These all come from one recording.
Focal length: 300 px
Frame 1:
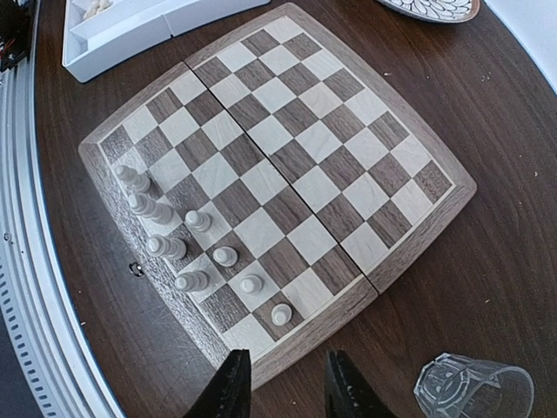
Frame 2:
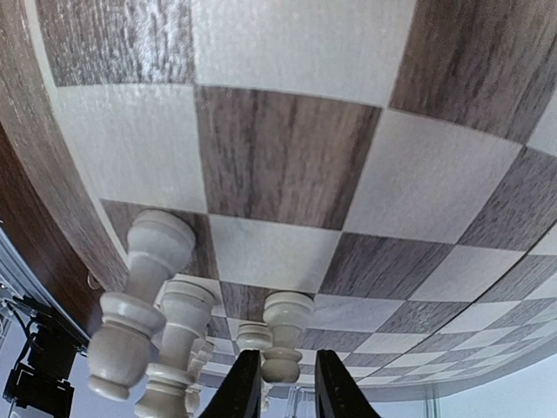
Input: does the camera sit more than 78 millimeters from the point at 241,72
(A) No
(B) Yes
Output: (A)
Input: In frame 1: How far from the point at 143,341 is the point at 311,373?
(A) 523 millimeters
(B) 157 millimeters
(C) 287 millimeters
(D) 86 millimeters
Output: (B)
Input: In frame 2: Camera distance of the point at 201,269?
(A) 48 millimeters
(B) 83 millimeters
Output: (B)
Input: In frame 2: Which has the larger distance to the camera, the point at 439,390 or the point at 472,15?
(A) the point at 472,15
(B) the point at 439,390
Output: (B)
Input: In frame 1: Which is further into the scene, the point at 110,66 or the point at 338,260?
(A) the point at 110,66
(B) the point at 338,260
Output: (A)
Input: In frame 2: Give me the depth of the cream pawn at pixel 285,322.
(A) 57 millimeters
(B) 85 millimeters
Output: (B)
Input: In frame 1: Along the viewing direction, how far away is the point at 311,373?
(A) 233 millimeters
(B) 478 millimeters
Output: (A)
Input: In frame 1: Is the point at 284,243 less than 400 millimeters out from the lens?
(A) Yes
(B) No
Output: (A)
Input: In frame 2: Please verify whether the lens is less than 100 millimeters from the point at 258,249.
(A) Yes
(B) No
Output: (A)
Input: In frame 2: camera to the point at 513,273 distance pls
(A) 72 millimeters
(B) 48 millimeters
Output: (A)
